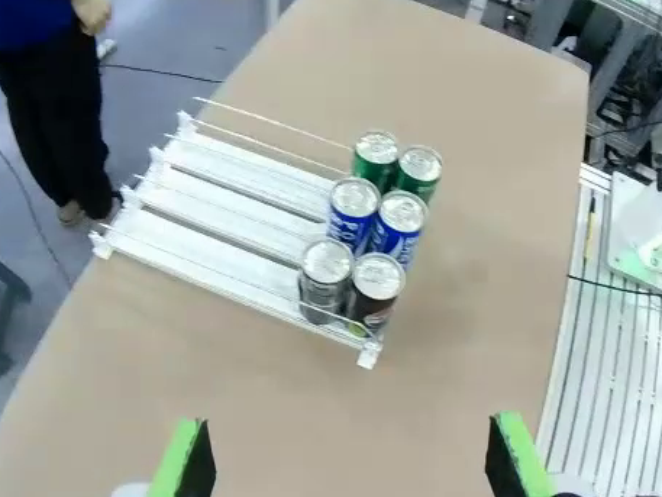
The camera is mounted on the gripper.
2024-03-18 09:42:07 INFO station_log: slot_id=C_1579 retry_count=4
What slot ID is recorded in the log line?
The slot ID recorded is C_1579.
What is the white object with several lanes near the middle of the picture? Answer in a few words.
A white shelf rack
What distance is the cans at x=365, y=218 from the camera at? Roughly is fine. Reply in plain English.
The scene depth at the cans at x=365, y=218 is 533 mm.
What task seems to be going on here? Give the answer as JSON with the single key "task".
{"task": "arranging drink cans on a rack"}
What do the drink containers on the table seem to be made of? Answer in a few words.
Metal, probably aluminium
